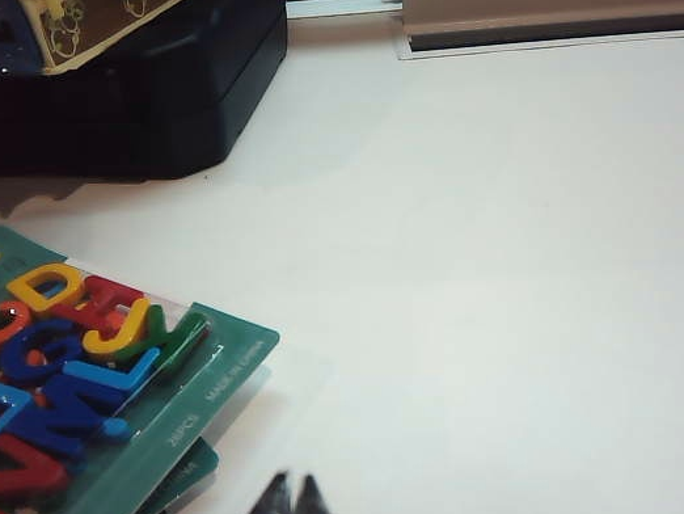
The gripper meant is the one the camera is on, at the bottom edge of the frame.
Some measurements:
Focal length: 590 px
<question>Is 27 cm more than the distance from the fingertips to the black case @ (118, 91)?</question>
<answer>no</answer>
